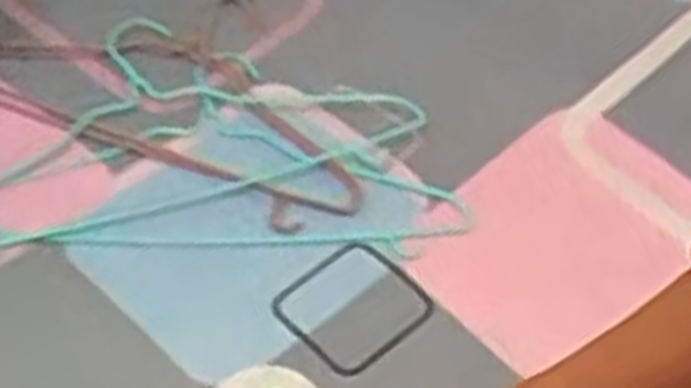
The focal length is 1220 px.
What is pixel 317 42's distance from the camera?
3.793 ft

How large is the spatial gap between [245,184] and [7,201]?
202mm

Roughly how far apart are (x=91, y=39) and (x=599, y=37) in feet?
1.67

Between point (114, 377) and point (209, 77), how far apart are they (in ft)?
1.11

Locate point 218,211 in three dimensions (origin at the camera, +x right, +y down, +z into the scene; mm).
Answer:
(-106, 15, 1018)

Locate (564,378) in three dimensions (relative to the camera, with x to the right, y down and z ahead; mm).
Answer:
(88, 74, 493)

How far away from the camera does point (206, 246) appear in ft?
3.27

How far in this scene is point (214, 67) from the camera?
1.13 meters

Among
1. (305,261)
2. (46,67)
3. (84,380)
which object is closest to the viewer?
(84,380)

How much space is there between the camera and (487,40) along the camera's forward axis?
120.4 cm

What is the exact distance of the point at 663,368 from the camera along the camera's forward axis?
484 millimetres

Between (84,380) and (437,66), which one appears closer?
(84,380)

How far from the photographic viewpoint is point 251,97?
3.649 ft

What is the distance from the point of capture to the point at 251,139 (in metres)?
1.08

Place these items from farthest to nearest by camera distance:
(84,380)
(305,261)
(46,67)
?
1. (46,67)
2. (305,261)
3. (84,380)

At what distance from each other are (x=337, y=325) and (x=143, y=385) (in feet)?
0.51

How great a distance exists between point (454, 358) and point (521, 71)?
385 millimetres

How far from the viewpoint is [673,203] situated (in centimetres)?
106.0

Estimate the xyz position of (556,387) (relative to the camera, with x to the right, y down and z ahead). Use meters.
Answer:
(0.084, 0.077, 0.492)

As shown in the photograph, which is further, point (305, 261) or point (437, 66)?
point (437, 66)

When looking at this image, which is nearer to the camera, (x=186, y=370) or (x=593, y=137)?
(x=186, y=370)

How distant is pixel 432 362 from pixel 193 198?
0.817 ft

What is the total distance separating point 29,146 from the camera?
1.06 meters
